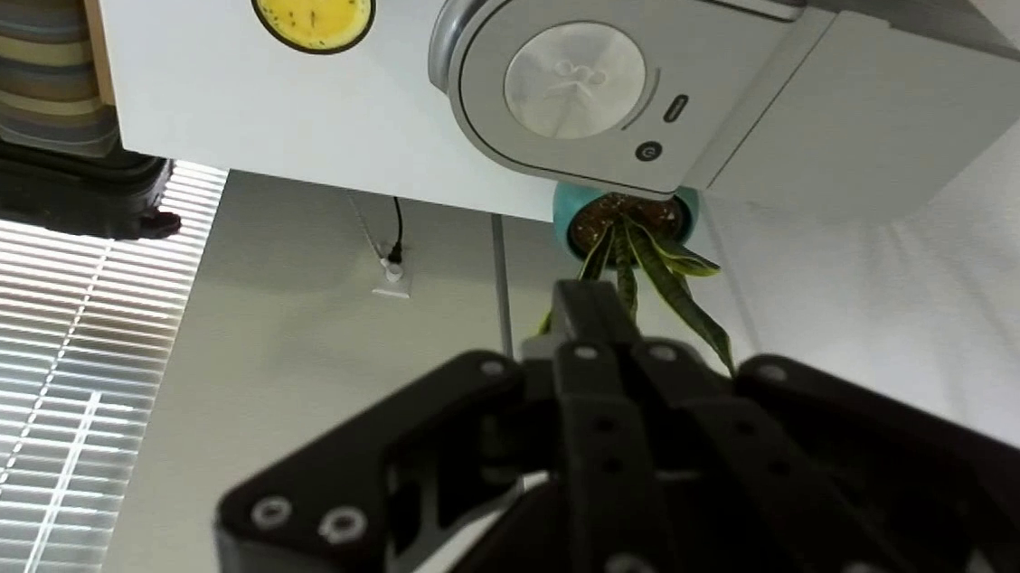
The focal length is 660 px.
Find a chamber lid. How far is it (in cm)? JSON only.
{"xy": [616, 85], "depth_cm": 29.2}
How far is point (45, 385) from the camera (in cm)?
100.9
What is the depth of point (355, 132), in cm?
70.4
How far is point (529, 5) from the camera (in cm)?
27.4
